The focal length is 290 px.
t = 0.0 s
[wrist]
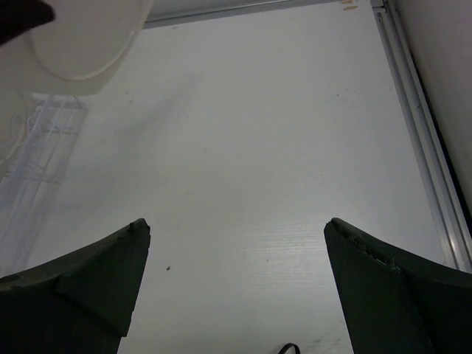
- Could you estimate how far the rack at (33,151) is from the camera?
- It's 59.4 centimeters away.
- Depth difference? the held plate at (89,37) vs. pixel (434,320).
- Around 25.9 centimeters, I think.
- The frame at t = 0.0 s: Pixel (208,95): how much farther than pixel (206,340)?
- Close to 16.2 centimeters.
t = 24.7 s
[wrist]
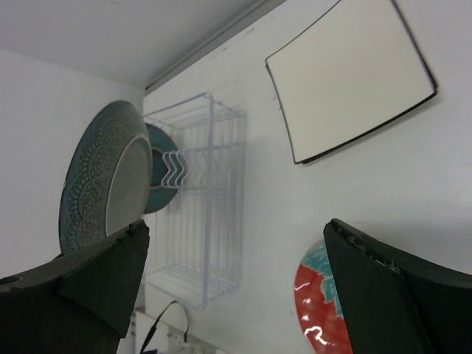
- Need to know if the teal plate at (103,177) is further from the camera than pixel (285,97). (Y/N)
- N
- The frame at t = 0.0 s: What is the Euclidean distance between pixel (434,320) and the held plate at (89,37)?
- Best guess: 38.8 centimeters.
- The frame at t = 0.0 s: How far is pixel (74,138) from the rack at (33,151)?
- My estimate is 9.0 centimeters.
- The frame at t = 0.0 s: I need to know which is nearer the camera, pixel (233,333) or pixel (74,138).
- Going with pixel (233,333).
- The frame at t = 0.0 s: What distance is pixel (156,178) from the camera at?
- Somewhere near 53.7 centimeters.
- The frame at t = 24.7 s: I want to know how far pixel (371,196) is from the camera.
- Looks like 41.6 centimeters.
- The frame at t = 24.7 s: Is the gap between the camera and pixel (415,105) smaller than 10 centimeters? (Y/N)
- N
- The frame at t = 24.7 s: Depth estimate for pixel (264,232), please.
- The camera is 55.8 centimeters from pixel (264,232).
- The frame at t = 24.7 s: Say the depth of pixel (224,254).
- Approximately 63.6 centimeters.
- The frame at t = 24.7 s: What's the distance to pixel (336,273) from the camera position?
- About 13.1 centimeters from the camera.
